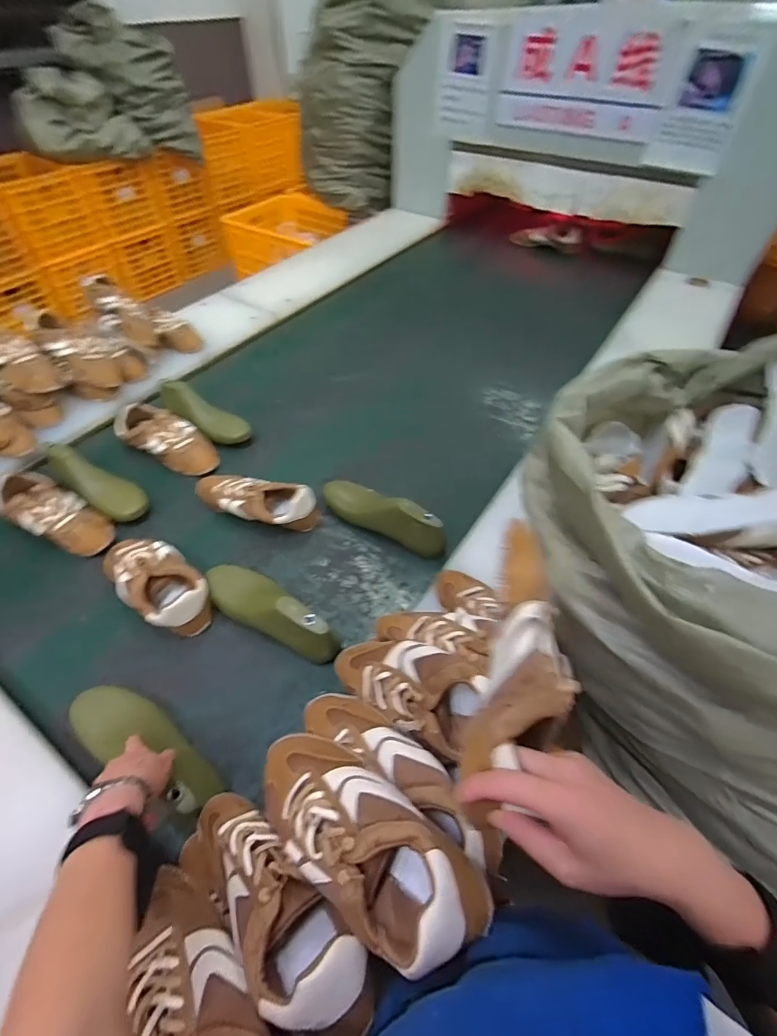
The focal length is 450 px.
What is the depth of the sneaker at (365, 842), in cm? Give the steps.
Edge pixels: (273, 743), (459, 953)
True size across the line of sight: about 25.6 cm
Size in pixels = sqrt((459 - 273)^2 + (953 - 743)^2) = 281 px
Depth = focal length * true size / size in pixels = 450 * 25.6 / 281 = 41.0 cm
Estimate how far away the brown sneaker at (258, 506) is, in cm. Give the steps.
Edge pixels: (195, 490), (319, 511)
True size across the line of sight: about 24.1 cm
Size in pixels = sqrt((319 - 195)^2 + (511 - 490)^2) = 126 px
Depth = focal length * true size / size in pixels = 450 * 24.1 / 126 = 86.1 cm
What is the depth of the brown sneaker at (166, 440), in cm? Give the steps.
Edge pixels: (121, 410), (217, 469)
True size across the line of sight: about 24.5 cm
Size in pixels = sqrt((217 - 121)^2 + (469 - 410)^2) = 113 px
Depth = focal length * true size / size in pixels = 450 * 24.5 / 113 = 97.6 cm
